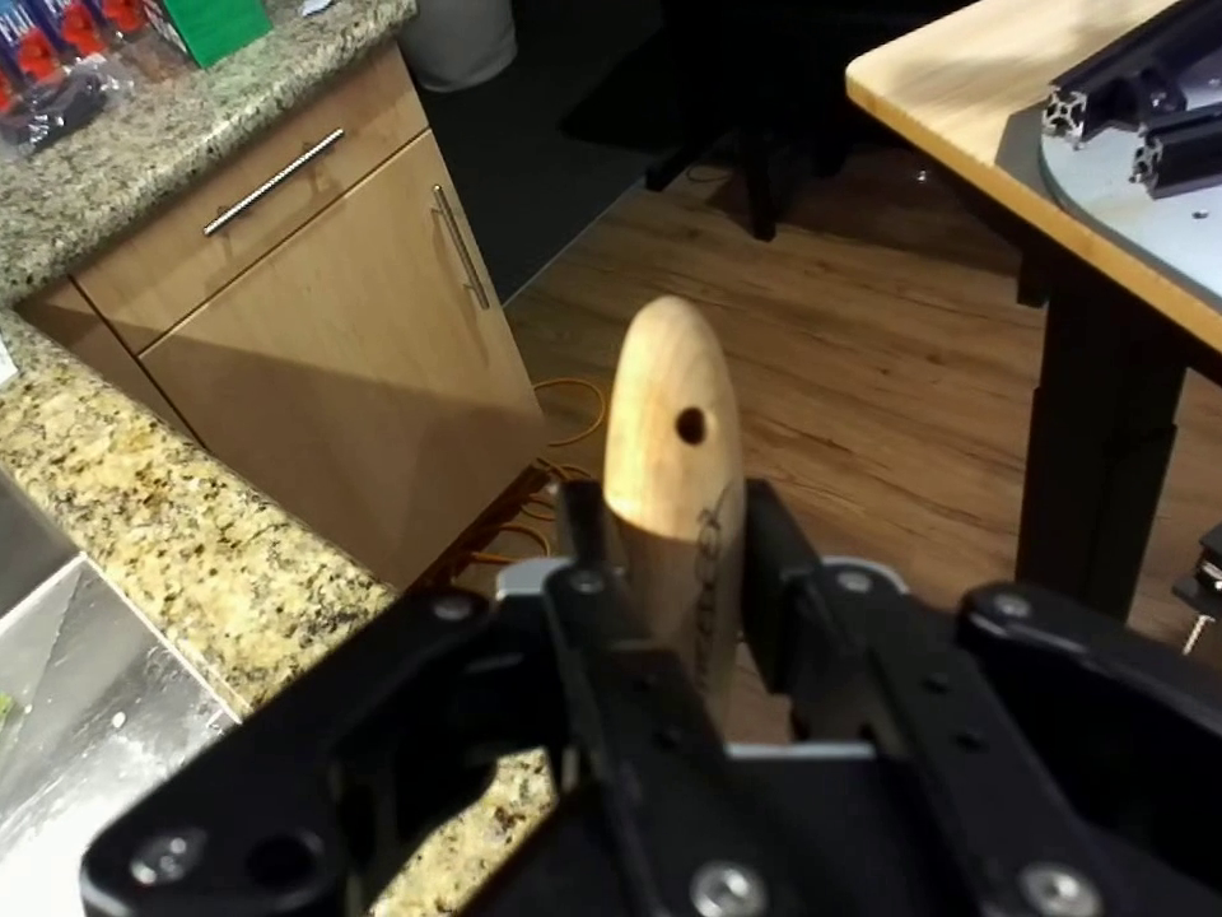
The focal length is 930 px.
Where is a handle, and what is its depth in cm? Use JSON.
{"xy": [247, 201], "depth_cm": 101.4}
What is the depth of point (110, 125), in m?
1.052
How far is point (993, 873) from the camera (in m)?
0.071
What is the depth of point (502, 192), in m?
2.327
